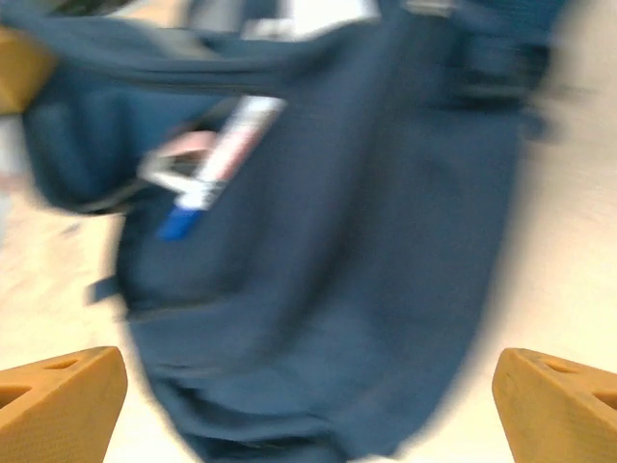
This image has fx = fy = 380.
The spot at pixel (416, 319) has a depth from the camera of 22.2 cm.
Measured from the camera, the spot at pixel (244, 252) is 24.6 cm away.
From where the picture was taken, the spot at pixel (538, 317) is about 23.2 cm away.
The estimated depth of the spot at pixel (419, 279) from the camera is 22.4 cm.
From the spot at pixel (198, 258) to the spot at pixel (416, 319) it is 15.1 cm.
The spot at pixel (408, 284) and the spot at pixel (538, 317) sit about 8.6 cm from each other.
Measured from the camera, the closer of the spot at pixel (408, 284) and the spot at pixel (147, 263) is the spot at pixel (408, 284).
